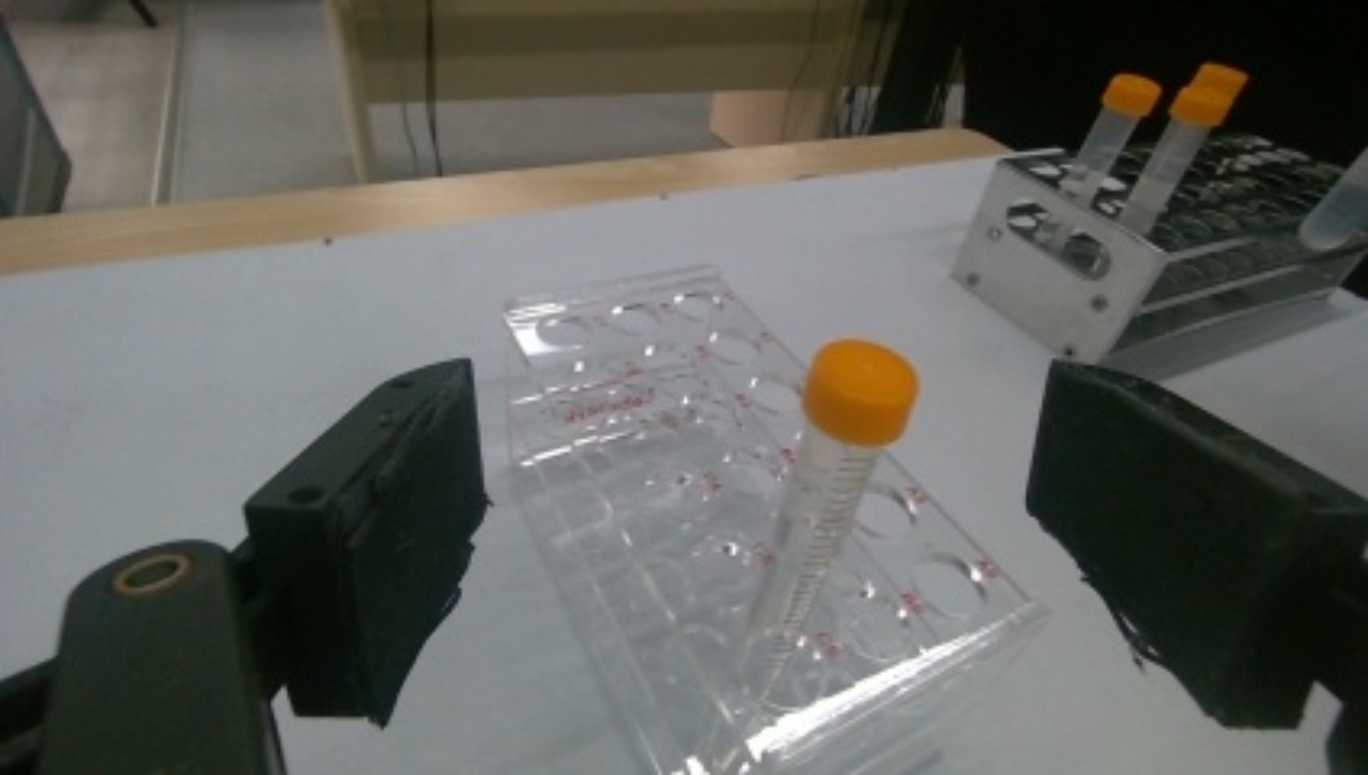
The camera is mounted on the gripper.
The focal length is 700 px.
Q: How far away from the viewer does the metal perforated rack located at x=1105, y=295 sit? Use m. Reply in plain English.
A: Relative to the camera, the metal perforated rack located at x=1105, y=295 sits at a depth of 0.338 meters.
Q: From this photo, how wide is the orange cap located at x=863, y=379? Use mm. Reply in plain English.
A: The real-world width of the orange cap located at x=863, y=379 is close to 18 millimeters.
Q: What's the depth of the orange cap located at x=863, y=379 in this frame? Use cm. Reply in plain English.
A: From the viewpoint of this photo, the orange cap located at x=863, y=379 is 13.3 centimeters away.
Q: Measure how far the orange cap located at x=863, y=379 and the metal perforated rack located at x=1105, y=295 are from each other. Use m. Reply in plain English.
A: The Euclidean distance from the orange cap located at x=863, y=379 to the metal perforated rack located at x=1105, y=295 measures 0.270 meters.
